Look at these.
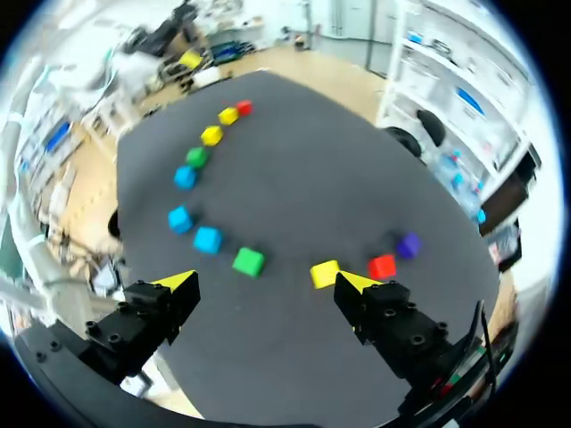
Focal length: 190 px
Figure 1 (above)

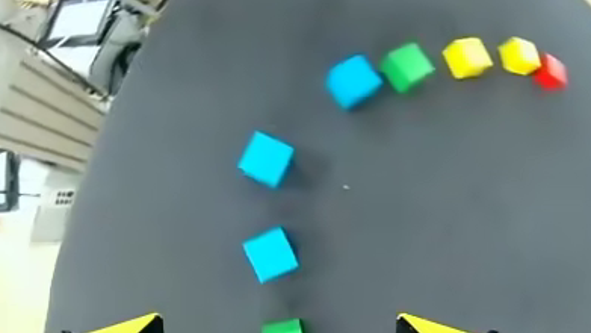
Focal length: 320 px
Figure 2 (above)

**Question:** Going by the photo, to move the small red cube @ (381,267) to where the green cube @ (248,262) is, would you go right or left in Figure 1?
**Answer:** Left

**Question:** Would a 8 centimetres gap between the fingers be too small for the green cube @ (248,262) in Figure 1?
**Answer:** No

